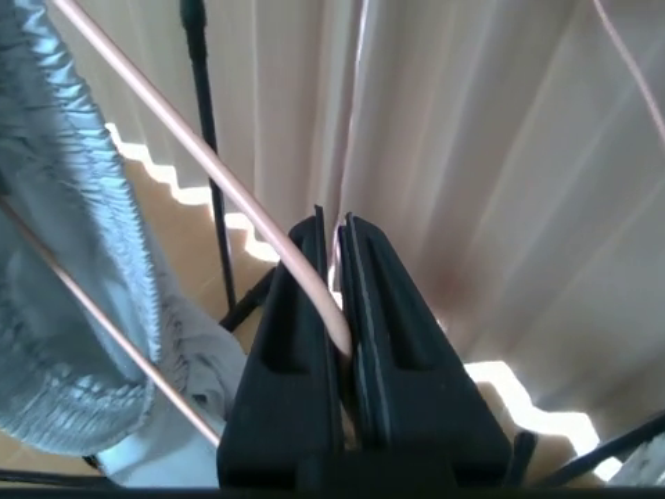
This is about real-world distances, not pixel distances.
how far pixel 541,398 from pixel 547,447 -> About 116 mm.
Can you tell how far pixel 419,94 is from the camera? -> About 738 mm.
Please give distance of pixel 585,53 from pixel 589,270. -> About 373 mm.
